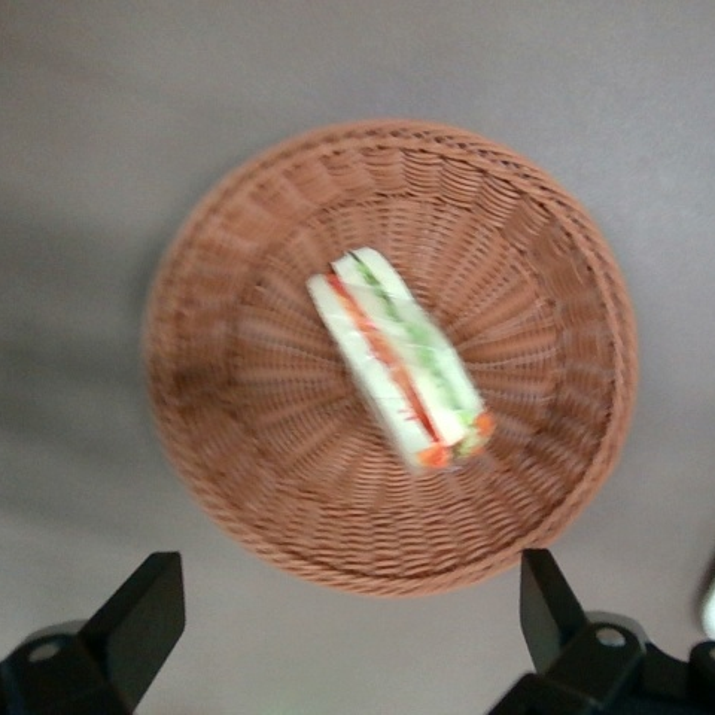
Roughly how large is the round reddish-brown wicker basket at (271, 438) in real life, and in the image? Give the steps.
True span ≈ 28.7 cm
Edges: (149, 386), (631, 329)
Apparent span = √((631 - 149)² + (386 - 329)²) = 485 px
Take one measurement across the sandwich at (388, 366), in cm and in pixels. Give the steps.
True span ≈ 5.1 cm
Edges: (358, 384), (443, 335)
Apparent span = √((443 - 358)² + (384 - 335)²) = 98 px
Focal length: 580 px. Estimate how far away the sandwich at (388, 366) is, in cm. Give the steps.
Distance from the camera = focal length × true span / apparent span = 580 × 5.1 / 98 = 30.2 cm
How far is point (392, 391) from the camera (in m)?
0.282
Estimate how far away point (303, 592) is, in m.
0.442
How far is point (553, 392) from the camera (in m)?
0.388
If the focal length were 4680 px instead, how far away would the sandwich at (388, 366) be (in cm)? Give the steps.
Distance from the camera = focal length × true span / apparent span = 4680 × 5.1 / 98 = 243.6 cm
